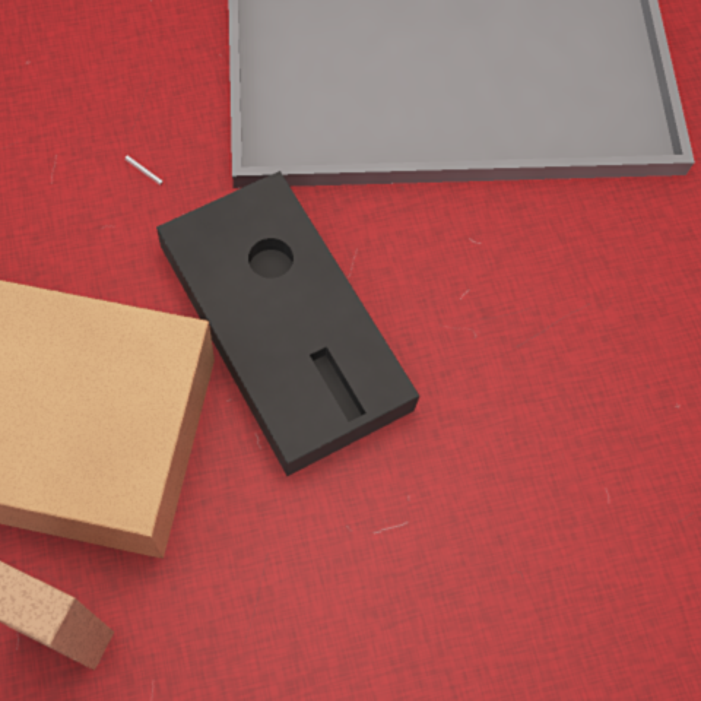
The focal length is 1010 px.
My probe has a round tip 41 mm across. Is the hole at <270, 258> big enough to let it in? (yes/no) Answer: no
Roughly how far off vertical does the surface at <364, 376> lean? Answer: around 90 degrees
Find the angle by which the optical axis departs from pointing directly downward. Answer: around 23 degrees
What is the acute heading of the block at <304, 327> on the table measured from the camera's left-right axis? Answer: around 60 degrees
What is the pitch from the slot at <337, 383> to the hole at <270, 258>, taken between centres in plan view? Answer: around 90 mm
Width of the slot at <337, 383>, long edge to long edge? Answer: around 12 mm
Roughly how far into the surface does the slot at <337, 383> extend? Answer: around 13 mm
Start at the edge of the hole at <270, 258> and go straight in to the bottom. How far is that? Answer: around 15 mm
